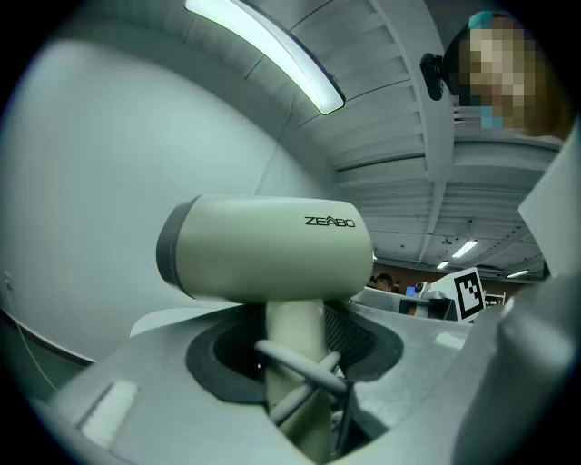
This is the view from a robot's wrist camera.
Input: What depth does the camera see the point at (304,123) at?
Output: 122.0 cm.
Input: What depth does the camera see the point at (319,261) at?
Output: 8.0 cm.
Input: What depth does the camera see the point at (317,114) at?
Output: 108.4 cm.
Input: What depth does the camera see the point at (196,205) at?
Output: 8.2 cm.
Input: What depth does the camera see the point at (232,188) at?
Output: 87.6 cm.
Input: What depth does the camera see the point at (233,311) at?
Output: 8.0 cm.
